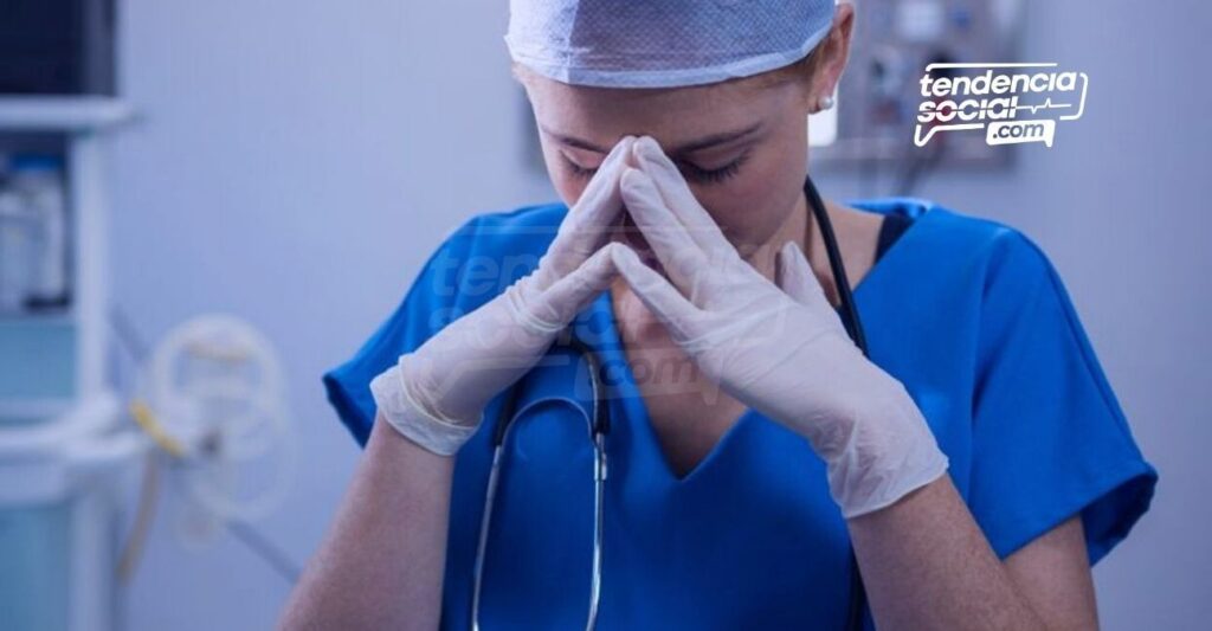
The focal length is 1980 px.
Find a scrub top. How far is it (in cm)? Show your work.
Pixel: (760, 470)
Edges: (360, 439), (1117, 404)
Size in pixels = sqrt((1117 - 360)^2 + (439 - 404)^2) = 758 px
Real size: about 40.9 cm
Distance = focal length * real size / size in pixels = 1980 * 40.9 / 758 = 106.8 cm
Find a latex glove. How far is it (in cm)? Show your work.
Pixel: (772, 345)
Edges: (623, 173), (914, 485)
Size in pixels = sqrt((914 - 623)^2 + (485 - 173)^2) = 427 px
Real size: about 21.4 cm
Distance = focal length * real size / size in pixels = 1980 * 21.4 / 427 = 99.2 cm
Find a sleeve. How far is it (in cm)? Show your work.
Pixel: (1046, 416)
Edges: (1007, 229), (1093, 564)
Size in pixels = sqrt((1093 - 1007)^2 + (564 - 229)^2) = 346 px
Real size: about 18.4 cm
Distance = focal length * real size / size in pixels = 1980 * 18.4 / 346 = 105.3 cm
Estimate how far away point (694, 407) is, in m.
1.096
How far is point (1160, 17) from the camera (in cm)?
109.3
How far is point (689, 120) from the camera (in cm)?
99.5
